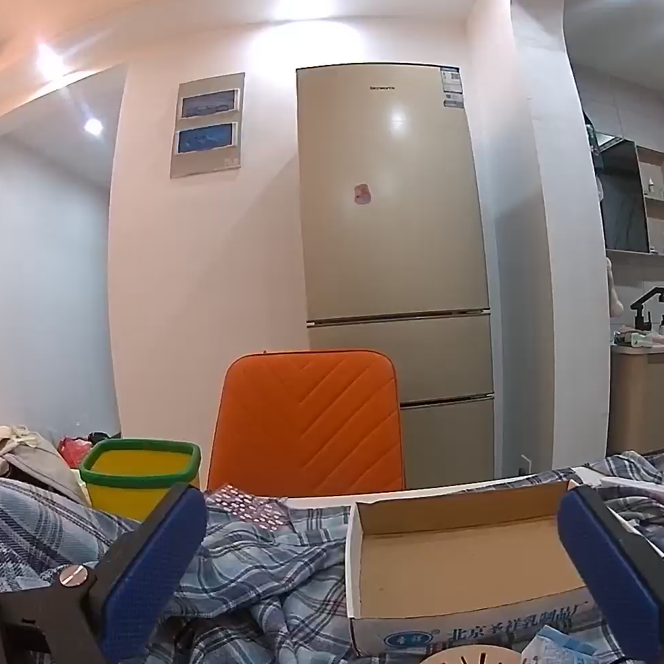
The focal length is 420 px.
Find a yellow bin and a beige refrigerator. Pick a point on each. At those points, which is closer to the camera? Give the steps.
Yellow bin: at (127, 477), depth: about 35.7 cm
Beige refrigerator: at (390, 193), depth: about 110.4 cm
Comparison: 35.7 < 110.4
Answer: yellow bin
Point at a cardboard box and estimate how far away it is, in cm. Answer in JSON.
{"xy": [450, 569], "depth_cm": 34.0}
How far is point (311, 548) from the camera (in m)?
0.377
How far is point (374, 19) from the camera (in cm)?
149.5
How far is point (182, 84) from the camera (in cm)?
144.3
